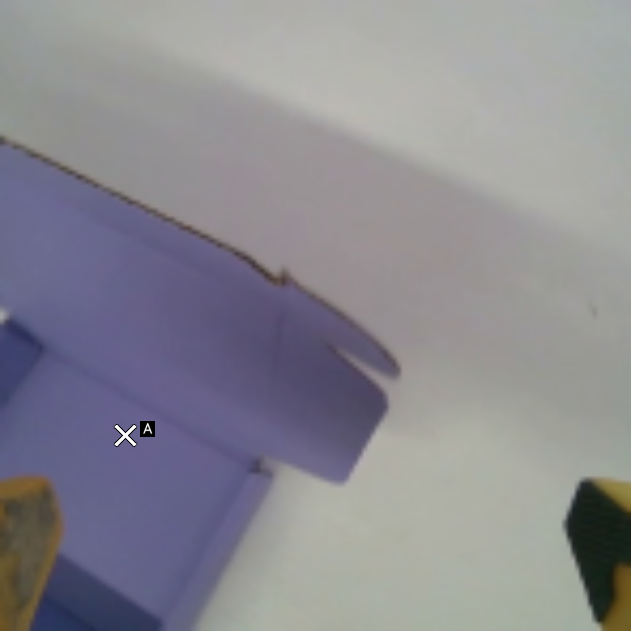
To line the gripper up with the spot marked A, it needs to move 10 centimetres to the left.
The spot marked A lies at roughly 27 centimetres from the camera.
